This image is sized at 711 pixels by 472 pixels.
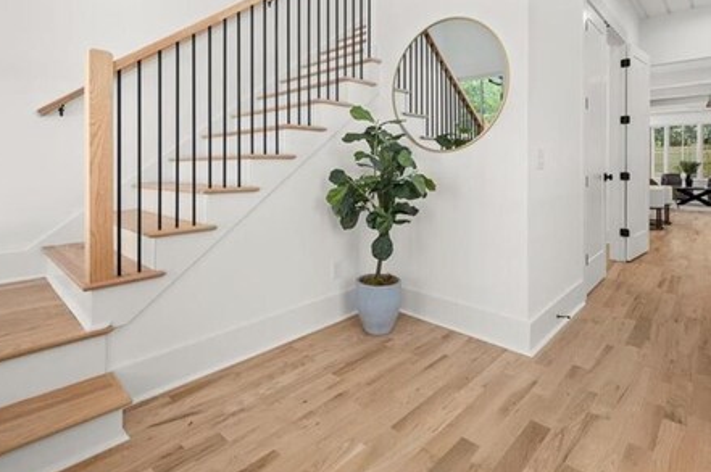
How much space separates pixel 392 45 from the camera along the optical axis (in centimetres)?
300

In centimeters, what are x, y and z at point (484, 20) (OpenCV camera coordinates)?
(80, -134, 246)

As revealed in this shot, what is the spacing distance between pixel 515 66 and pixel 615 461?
1969 mm

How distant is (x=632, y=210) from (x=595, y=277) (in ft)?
4.98

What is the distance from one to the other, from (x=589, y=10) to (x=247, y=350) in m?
3.72

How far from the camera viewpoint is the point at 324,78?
134 inches

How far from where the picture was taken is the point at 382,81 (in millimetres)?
3059

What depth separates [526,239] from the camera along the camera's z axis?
244cm

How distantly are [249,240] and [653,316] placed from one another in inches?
112

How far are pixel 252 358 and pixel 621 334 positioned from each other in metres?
2.30

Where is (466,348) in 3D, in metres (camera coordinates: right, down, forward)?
(0.66, 0.66, 2.55)

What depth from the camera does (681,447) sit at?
167 centimetres

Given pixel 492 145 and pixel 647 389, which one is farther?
pixel 492 145

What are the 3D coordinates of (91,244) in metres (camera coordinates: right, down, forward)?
(-1.13, 0.03, 1.83)

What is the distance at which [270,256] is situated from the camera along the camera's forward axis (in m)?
2.52

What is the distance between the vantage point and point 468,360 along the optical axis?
7.92 ft

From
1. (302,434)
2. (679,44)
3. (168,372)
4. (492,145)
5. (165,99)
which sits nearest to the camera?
(302,434)

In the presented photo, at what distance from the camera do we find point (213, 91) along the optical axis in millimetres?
3163

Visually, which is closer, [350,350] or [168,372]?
[168,372]

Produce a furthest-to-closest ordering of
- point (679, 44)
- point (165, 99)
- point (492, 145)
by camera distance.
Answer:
point (679, 44)
point (165, 99)
point (492, 145)

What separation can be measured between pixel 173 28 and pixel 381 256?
2.20 metres

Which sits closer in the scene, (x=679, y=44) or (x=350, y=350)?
(x=350, y=350)

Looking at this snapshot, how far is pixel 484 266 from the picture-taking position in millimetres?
2656
